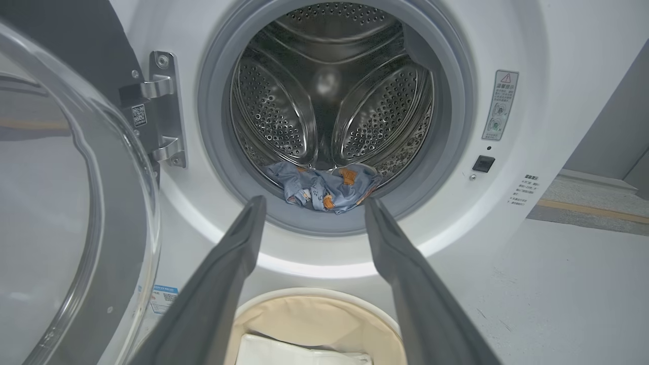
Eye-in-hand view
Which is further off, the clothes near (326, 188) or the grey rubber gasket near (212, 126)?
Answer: the clothes
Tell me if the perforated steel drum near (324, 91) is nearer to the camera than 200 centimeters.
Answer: yes
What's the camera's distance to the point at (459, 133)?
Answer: 30.1 centimeters
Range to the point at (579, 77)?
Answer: 25.0 centimeters
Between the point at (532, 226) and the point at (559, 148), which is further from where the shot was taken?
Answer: the point at (532, 226)
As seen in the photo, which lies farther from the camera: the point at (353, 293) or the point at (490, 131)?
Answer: the point at (353, 293)
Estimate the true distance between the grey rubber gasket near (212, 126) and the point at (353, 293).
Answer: 36.2 centimeters
